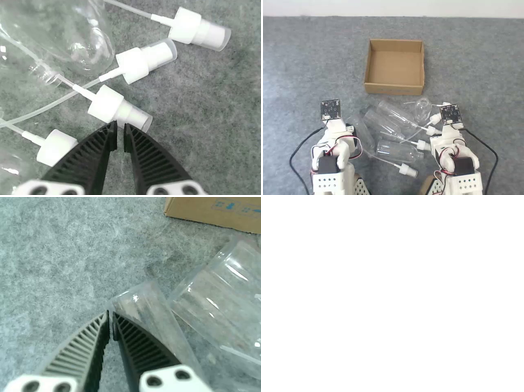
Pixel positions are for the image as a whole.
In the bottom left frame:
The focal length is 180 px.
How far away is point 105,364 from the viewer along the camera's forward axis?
0.469 ft

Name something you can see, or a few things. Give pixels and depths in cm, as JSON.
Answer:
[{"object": "bottle", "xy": [150, 315], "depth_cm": 15.1}]

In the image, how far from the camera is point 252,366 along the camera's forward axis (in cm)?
14.3

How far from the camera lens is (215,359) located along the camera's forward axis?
0.14 meters

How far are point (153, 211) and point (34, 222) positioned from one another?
0.11 meters

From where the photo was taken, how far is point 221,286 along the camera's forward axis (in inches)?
6.13

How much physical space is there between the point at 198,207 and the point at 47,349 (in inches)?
6.55

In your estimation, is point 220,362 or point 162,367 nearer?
point 162,367

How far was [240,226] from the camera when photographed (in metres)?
0.16

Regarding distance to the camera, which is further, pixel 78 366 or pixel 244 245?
pixel 244 245

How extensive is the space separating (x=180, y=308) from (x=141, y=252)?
59 mm

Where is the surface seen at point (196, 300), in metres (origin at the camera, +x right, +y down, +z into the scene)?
(0.055, 0.004, 0.152)

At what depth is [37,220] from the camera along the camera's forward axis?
0.548 feet

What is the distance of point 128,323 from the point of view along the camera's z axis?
0.12 meters

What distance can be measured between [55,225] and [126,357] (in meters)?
0.14

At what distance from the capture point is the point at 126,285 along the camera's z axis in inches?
6.14

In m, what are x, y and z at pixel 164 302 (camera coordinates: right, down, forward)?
(0.029, 0.006, 0.154)
